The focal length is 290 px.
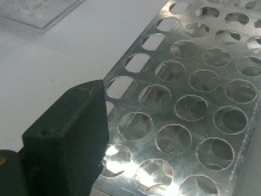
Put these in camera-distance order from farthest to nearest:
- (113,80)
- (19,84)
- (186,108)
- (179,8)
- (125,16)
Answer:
(125,16)
(19,84)
(179,8)
(113,80)
(186,108)

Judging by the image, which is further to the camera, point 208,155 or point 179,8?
point 179,8

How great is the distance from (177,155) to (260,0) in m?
0.15

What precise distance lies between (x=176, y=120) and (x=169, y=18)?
3.91 inches

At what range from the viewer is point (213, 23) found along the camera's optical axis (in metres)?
0.21

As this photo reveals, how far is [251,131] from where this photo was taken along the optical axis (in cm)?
14.9

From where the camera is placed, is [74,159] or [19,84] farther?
[19,84]

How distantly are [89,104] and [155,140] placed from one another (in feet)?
0.25

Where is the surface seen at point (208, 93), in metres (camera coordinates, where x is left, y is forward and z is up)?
(-0.048, 0.171, 0.002)

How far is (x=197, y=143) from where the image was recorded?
150mm

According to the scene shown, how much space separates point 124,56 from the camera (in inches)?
8.08

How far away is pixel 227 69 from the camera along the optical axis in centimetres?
18.1

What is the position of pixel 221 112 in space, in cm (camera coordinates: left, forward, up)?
(-5.3, 16.0, -0.8)

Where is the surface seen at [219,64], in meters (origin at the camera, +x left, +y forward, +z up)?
(-0.059, 0.185, 0.022)

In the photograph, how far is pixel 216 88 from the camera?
172 millimetres

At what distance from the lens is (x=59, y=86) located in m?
0.30

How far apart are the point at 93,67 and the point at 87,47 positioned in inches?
1.41

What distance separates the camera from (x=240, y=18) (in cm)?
21.2

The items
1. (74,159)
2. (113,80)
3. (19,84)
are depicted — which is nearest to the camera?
(74,159)

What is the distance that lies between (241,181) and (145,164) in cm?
9.8

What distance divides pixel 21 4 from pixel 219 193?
0.32 metres

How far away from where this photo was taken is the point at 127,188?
0.14 meters
